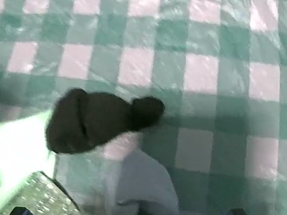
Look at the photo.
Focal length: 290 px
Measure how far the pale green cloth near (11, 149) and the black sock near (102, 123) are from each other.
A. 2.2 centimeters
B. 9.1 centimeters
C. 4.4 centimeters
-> B
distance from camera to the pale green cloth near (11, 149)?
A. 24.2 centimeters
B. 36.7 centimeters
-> A
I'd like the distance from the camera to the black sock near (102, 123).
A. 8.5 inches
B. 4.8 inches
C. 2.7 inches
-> A
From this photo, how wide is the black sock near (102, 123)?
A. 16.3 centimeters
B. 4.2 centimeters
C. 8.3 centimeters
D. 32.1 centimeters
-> B
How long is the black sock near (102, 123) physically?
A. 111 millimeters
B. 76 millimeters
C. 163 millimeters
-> B
